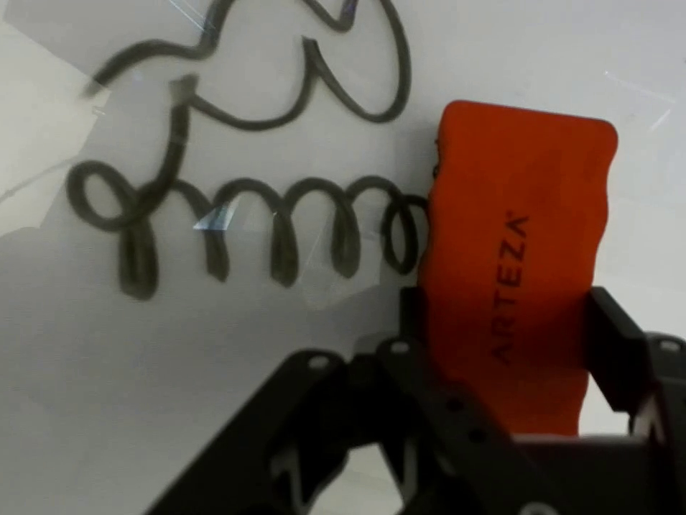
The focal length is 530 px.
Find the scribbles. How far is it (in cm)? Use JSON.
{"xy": [284, 244], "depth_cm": 17.2}
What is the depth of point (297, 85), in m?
0.169
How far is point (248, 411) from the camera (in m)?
0.100
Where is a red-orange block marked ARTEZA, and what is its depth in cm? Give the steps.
Position in the image: (525, 165)
Endpoints: (423, 258), (592, 280)
Apparent size = √((592 - 423)² + (280 - 258)²) = 170 px
Real size ≈ 5.1 cm
Depth = focal length · real size / apparent size = 530 · 5.1 / 170 = 15.9 cm
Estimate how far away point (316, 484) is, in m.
0.113
